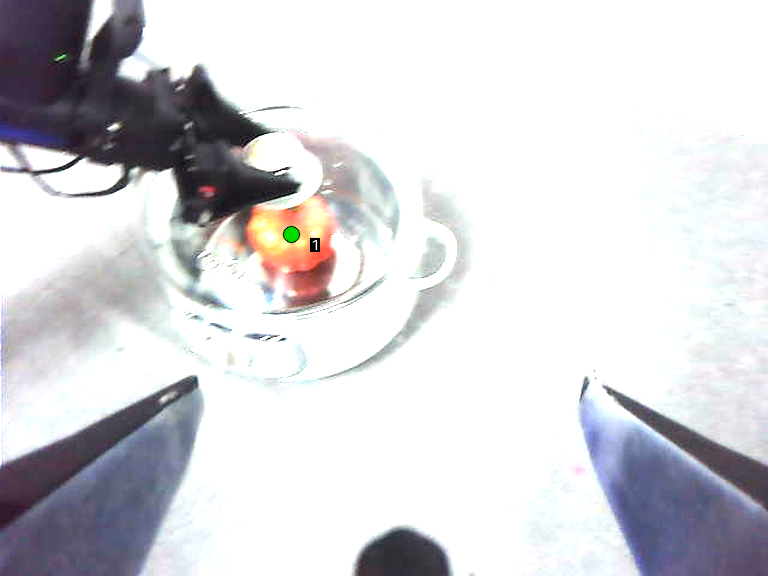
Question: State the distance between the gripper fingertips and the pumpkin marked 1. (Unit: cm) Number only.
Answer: 37.9

